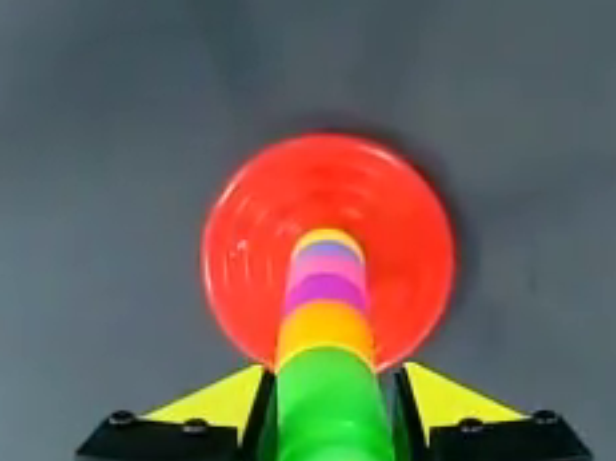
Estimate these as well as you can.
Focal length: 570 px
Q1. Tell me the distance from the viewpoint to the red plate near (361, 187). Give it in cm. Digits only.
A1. 36.9

